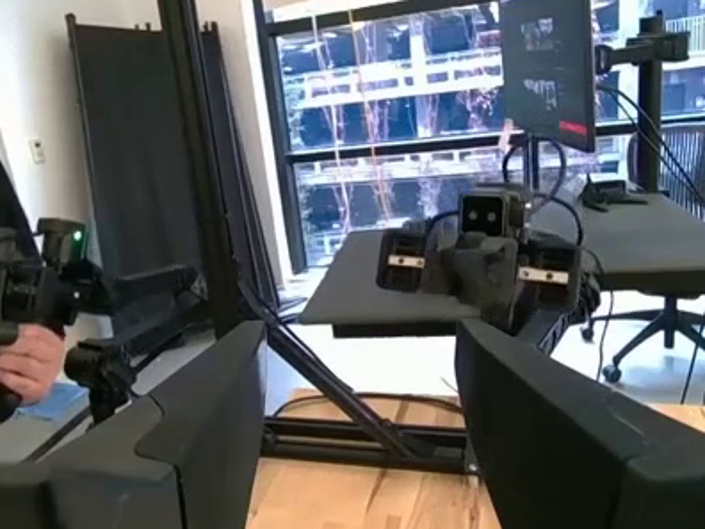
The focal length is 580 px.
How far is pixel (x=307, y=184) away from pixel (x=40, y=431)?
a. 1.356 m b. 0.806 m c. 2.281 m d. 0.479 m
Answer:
c
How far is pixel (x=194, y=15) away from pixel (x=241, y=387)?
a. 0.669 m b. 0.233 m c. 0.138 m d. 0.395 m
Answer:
a
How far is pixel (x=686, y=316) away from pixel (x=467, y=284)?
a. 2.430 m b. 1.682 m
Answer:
a
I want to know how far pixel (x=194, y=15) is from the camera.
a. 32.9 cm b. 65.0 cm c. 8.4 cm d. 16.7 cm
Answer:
b
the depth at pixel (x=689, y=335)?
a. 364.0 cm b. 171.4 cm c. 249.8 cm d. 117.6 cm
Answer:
c
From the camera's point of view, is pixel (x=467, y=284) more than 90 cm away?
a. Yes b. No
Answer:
b
